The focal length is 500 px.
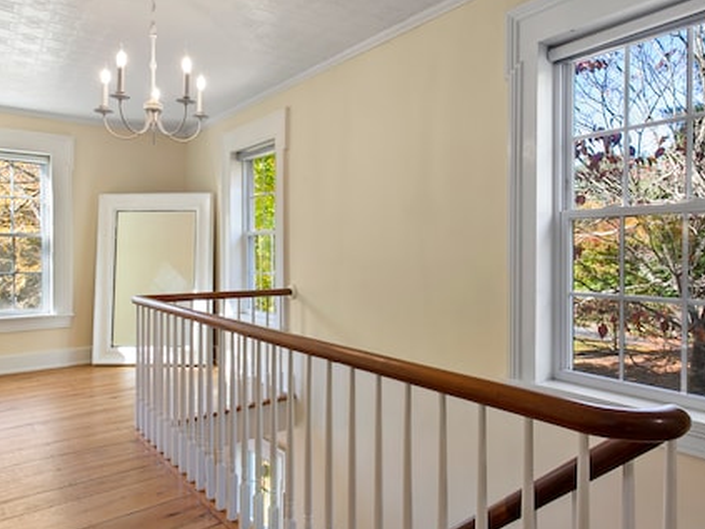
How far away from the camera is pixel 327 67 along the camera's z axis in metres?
3.26

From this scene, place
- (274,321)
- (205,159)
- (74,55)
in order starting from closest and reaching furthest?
(74,55) < (274,321) < (205,159)

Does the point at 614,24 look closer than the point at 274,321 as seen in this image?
Yes

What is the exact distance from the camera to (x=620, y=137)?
2029mm

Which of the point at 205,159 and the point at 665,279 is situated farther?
the point at 205,159

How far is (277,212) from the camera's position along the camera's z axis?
12.4ft

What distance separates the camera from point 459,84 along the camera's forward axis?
245cm

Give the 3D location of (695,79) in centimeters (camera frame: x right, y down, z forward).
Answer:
(124, -67, 182)

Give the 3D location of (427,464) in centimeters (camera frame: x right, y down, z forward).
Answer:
(39, 104, 262)

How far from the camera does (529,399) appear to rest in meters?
1.00

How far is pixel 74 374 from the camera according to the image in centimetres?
433

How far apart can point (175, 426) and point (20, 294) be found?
9.52ft

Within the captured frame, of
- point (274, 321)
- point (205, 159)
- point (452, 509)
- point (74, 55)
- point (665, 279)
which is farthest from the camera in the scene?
point (205, 159)

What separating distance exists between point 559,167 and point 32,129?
14.4ft

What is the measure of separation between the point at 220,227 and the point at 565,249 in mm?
3231

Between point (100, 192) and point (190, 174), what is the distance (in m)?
0.88

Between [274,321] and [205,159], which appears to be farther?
[205,159]

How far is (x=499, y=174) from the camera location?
2.27 m

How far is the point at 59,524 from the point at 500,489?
1.87m

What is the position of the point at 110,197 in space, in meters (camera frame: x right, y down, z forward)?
(-2.27, -0.63, 4.64)

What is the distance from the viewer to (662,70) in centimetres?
191

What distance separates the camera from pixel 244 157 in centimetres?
441

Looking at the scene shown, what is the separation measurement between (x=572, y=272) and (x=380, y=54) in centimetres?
164
